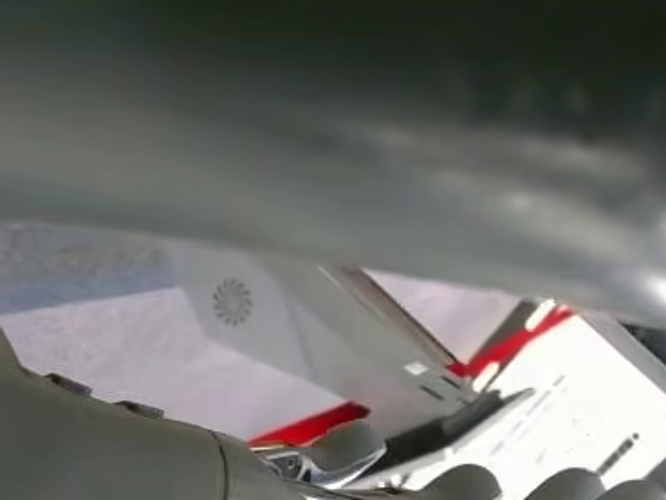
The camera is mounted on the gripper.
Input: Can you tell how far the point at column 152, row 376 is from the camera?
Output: About 251.5cm.
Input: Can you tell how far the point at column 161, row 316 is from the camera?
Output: About 232.5cm.
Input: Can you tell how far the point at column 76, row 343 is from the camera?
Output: About 215.5cm.
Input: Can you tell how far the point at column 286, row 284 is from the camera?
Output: About 146.3cm.
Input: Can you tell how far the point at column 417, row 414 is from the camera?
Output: About 143.3cm.
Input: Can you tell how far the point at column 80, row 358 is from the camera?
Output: About 221.5cm.
